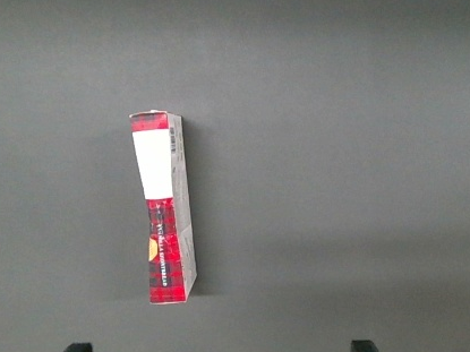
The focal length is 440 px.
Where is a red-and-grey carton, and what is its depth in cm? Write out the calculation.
Location: (164, 211)
Edges: (155, 111), (175, 302)
Span in the image = √((175 - 155)² + (302 - 111)²) = 192 px
Real span ≈ 20.8 cm
Depth = focal length · real span / span in the image = 440 · 20.8 / 192 = 47.7 cm
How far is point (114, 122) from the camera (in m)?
0.519
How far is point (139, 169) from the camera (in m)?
0.456
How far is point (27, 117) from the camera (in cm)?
51.6
